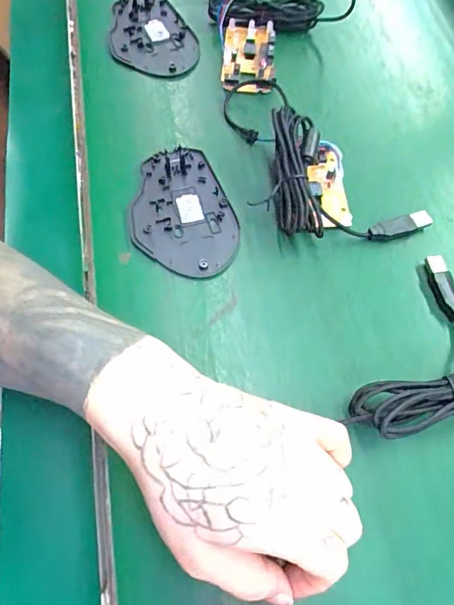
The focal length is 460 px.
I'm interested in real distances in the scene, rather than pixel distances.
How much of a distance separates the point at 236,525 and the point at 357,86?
1.263 ft

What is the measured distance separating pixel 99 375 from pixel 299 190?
194mm

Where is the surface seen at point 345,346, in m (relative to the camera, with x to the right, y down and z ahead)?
(0.075, 0.028, 0.291)

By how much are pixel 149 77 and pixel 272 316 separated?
0.242 metres

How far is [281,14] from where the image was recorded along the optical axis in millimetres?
425

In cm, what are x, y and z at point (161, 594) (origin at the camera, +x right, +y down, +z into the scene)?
(-3.5, 15.3, 24.0)

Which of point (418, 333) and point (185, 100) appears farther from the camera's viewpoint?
point (185, 100)

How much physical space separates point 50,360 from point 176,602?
14.4 centimetres

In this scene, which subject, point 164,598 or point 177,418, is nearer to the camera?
point 177,418

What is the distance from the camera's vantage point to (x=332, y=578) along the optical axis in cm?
21.0

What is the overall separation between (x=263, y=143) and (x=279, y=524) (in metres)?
0.276

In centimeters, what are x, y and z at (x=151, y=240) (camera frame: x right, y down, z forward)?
(-5.3, -4.4, 32.1)

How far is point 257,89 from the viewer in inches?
15.26

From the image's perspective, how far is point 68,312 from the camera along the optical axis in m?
0.226

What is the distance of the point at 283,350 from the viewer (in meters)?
0.290

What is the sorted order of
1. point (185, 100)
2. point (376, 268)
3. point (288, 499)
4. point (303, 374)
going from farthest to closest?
point (185, 100) > point (376, 268) > point (303, 374) > point (288, 499)

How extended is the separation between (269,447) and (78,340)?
10.1cm

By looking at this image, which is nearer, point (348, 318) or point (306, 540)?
point (306, 540)

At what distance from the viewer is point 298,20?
1.413 ft

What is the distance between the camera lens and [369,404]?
259 millimetres

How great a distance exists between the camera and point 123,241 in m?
0.324

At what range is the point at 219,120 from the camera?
37.3cm

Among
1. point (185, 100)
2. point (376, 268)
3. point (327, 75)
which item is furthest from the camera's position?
point (327, 75)
